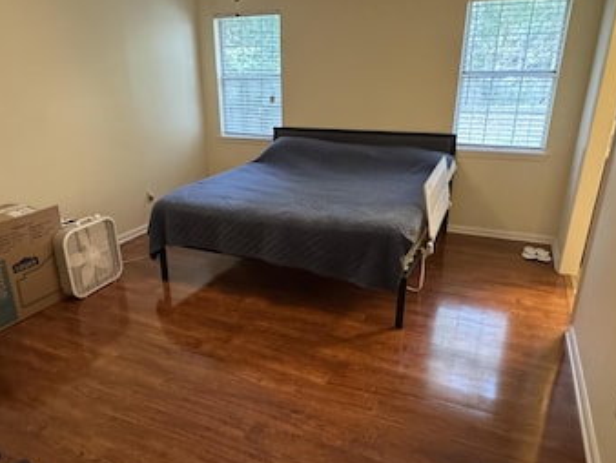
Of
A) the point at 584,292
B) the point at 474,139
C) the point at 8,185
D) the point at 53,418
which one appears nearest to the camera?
the point at 53,418

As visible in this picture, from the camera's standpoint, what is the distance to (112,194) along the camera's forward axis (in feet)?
13.3

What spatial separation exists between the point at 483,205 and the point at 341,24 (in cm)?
211

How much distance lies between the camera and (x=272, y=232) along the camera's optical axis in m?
2.95

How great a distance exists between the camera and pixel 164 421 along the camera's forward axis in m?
2.03

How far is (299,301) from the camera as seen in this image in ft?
10.3

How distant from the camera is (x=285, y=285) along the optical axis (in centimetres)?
336

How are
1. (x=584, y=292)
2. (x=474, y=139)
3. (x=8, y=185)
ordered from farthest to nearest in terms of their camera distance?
(x=474, y=139) → (x=8, y=185) → (x=584, y=292)

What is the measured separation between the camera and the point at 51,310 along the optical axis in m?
2.97

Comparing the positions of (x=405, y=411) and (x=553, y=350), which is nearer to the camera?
(x=405, y=411)

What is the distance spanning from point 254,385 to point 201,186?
169 cm

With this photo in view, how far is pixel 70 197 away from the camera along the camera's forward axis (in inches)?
144

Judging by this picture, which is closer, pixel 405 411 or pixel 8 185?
pixel 405 411

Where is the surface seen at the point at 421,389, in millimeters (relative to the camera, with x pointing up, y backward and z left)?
(-780, -2273, -551)

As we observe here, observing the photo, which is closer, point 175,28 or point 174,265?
point 174,265

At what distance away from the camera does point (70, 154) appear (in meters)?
3.60

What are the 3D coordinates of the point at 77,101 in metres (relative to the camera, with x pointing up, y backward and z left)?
(1.01, -3.62, 1.82)

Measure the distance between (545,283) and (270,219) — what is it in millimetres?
2088

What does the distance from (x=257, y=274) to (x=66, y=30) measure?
90.8 inches

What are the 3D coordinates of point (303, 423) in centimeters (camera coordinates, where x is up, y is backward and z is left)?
(-86, -204, 3)

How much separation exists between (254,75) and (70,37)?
1.90m

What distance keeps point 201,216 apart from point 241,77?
7.97 feet

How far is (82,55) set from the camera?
3613 millimetres
